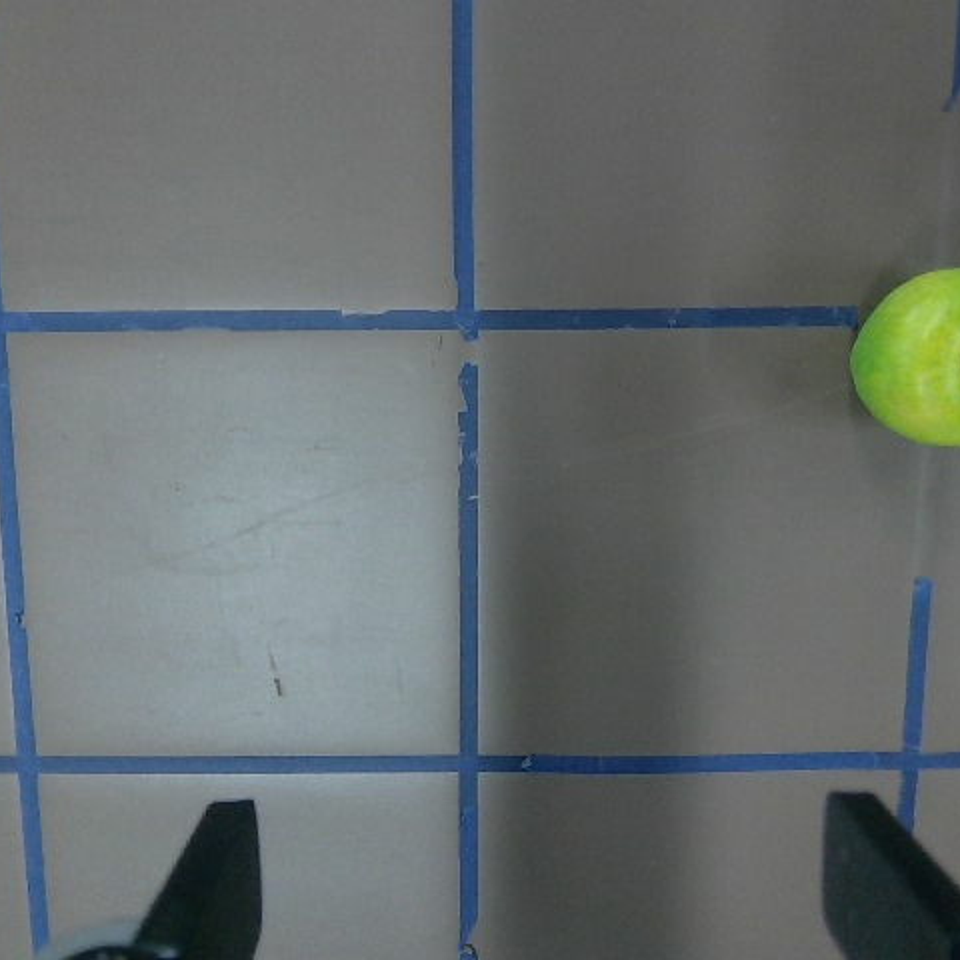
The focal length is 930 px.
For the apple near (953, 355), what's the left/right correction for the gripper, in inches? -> right 7.8
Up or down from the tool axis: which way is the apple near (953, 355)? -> up
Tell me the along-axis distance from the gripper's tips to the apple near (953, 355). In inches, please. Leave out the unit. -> 10.1
